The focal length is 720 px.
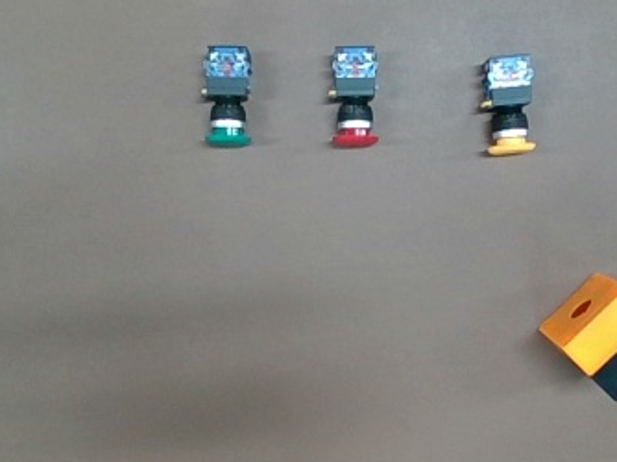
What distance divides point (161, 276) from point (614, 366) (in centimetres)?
38.6

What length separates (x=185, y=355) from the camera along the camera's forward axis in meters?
0.64

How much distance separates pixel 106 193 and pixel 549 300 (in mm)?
400

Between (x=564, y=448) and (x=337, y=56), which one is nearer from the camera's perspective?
(x=337, y=56)

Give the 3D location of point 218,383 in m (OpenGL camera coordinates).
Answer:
(-0.081, -0.138, -0.642)

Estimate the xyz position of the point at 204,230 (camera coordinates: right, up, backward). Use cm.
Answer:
(-9.1, 0.0, -63.0)

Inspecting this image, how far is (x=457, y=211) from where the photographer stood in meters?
0.62

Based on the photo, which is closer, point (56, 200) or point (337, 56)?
point (337, 56)

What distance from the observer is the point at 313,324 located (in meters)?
0.63

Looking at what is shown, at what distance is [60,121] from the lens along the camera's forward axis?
2.057ft

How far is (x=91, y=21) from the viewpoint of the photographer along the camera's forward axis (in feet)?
2.03

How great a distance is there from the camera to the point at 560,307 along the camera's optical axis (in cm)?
61.9

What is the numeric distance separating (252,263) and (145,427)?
183 mm

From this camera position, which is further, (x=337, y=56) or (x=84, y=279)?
(x=84, y=279)

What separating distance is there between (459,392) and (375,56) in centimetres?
30.2

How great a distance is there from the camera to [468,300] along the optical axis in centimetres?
62.6

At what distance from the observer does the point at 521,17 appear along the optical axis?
1.975 ft

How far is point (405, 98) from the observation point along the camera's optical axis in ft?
2.01

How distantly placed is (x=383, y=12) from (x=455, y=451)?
1.287 feet

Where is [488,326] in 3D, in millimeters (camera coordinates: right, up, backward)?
(160, -85, -627)

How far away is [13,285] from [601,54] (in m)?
0.55
